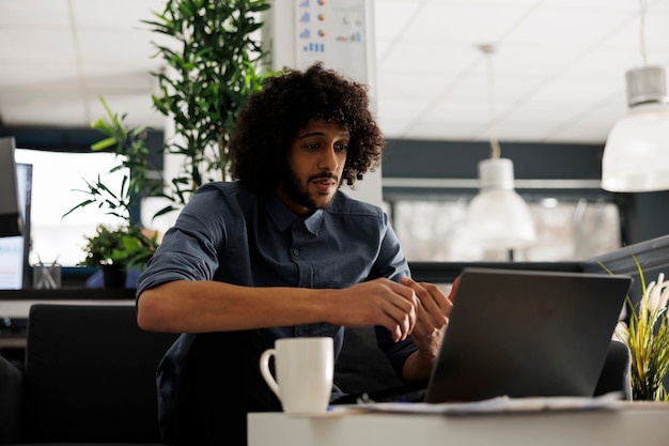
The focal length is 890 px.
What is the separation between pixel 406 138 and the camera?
7.75 meters

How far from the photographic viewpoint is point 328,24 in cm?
309

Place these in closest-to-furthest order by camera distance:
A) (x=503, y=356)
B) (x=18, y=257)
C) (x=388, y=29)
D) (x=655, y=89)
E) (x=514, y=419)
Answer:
(x=514, y=419), (x=503, y=356), (x=655, y=89), (x=18, y=257), (x=388, y=29)

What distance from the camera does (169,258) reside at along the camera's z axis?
1.39 meters

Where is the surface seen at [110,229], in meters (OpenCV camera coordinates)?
(-0.86, 0.02, 3.40)

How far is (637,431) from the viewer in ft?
3.03

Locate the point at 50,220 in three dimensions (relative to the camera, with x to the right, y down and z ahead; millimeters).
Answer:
(-2150, -16, 6719)

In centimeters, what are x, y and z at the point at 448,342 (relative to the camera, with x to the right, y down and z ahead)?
(12, 13, 96)

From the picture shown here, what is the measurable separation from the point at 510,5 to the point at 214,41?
91.0 inches

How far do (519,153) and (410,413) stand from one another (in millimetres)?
7331

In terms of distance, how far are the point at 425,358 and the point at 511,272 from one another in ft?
1.88

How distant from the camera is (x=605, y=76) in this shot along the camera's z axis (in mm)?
6070

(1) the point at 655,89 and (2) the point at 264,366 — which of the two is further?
(1) the point at 655,89

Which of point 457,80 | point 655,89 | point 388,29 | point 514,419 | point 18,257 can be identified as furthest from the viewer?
point 457,80

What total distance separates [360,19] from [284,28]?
10.7 inches

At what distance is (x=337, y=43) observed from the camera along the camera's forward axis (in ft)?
10.1

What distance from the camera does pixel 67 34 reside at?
5.13 m

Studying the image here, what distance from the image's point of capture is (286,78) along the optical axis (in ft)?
6.39

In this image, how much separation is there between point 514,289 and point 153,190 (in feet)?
7.69

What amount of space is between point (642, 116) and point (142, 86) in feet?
12.6

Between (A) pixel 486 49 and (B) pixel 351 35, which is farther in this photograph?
(A) pixel 486 49

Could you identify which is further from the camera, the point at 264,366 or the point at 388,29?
the point at 388,29

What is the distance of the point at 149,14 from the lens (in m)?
4.83
